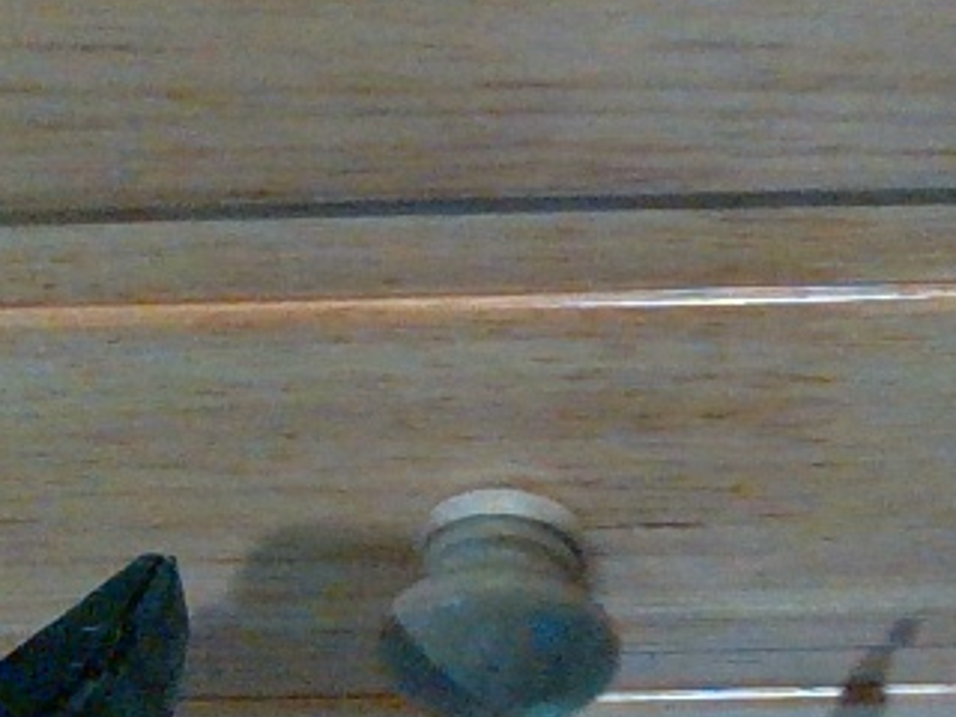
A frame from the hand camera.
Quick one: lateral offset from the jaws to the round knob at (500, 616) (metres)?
left: 0.014 metres
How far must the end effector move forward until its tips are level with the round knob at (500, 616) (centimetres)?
approximately 1.1 centimetres
